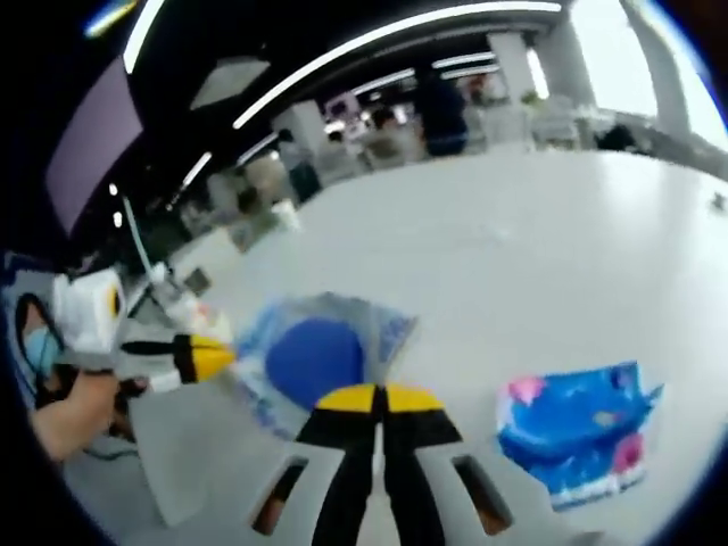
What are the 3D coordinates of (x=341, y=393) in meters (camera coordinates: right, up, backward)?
(-0.015, -0.051, -0.098)

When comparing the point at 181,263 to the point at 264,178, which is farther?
the point at 264,178

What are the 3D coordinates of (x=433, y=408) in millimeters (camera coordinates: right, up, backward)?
(23, -52, -84)

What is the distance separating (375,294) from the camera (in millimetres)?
320

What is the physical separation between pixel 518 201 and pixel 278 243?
61.2 centimetres

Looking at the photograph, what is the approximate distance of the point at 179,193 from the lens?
3515mm

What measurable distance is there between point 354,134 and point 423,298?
3.471 meters

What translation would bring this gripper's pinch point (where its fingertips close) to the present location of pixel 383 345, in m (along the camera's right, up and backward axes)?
(-0.007, 0.018, -0.001)

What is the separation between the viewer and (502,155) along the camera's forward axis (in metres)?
0.662

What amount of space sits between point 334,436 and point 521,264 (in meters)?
0.283

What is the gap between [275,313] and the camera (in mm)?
228

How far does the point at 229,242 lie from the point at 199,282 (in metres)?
0.447

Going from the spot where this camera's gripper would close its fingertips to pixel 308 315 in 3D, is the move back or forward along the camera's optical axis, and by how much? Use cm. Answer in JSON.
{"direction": "forward", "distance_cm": 8.3}

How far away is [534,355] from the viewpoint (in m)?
0.170

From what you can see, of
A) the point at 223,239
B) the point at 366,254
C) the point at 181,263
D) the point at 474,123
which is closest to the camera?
the point at 366,254

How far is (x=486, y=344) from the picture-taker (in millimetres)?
202

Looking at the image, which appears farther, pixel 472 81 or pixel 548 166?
pixel 472 81

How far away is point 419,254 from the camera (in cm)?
36.0

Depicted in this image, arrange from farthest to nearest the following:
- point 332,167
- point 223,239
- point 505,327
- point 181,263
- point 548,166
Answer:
1. point 332,167
2. point 223,239
3. point 181,263
4. point 548,166
5. point 505,327

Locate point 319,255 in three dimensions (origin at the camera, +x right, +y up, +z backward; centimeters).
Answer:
(-11.6, 4.6, -48.5)

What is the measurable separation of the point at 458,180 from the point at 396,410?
0.606 meters

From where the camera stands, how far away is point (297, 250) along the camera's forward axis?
1.808ft

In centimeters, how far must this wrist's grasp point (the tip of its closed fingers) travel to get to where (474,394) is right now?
8.9

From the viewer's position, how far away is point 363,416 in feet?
0.265

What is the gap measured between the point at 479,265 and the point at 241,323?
0.396 metres

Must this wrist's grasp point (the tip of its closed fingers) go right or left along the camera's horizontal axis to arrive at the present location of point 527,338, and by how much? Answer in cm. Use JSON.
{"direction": "right", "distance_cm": 12.8}

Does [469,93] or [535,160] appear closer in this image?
[535,160]
